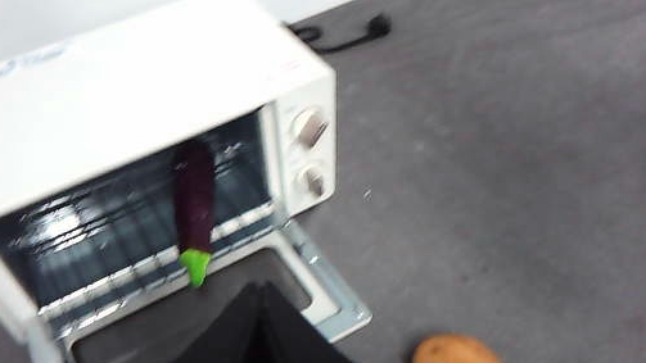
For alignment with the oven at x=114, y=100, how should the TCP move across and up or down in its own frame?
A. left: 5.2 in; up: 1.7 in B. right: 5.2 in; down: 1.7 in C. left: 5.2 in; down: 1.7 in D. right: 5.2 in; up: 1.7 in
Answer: C
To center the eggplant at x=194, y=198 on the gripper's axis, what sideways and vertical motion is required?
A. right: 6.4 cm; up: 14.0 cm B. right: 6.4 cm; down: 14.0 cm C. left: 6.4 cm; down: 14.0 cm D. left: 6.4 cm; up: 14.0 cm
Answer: C
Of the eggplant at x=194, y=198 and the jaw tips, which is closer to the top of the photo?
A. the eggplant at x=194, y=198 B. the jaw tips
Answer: A
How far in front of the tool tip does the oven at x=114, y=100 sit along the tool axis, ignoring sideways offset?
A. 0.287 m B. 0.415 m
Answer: B
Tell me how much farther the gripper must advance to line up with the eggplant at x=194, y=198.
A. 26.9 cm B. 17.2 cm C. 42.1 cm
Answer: C
